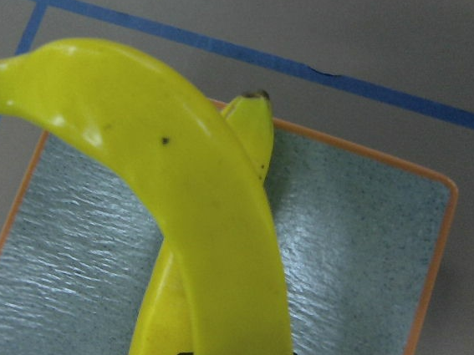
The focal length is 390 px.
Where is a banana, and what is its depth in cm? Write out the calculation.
Pixel: (110, 99)
Endpoints: (23, 54), (288, 315)
Apparent size = sqrt((288 - 23)^2 + (315 - 54)^2) = 372 px
True size ≈ 14.8 cm
Depth = focal length * true size / apparent size = 390 * 14.8 / 372 = 15.5 cm
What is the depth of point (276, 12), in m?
0.260
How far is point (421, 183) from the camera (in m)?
0.178
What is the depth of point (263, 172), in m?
0.179
